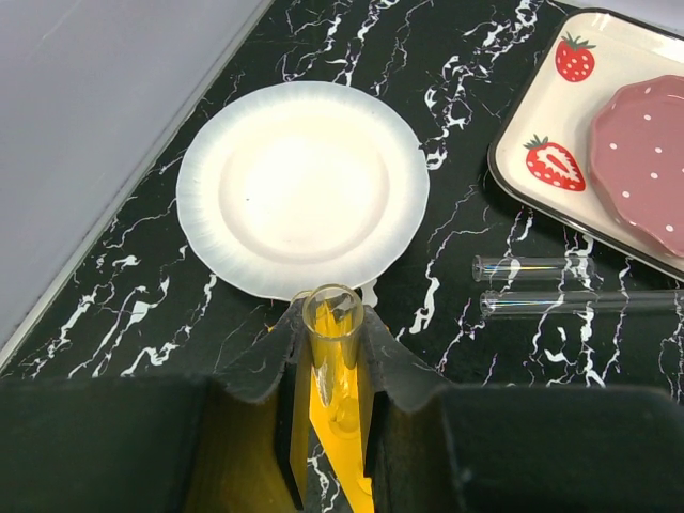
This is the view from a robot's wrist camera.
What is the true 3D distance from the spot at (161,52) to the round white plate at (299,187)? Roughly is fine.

Roughly 19 cm.

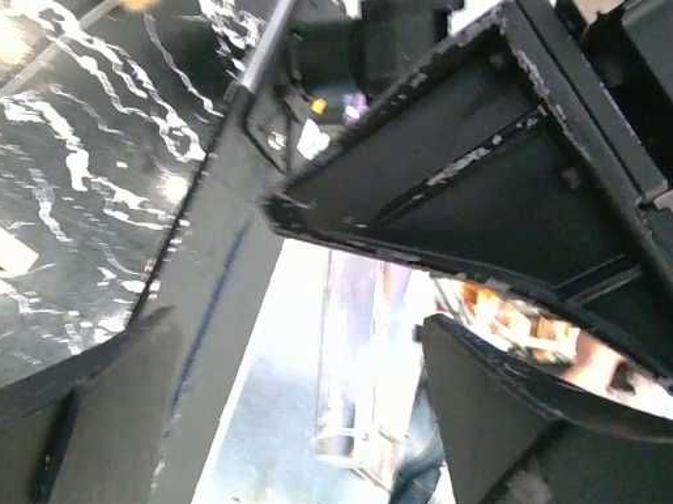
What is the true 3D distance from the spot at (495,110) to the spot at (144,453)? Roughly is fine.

Roughly 11 cm.

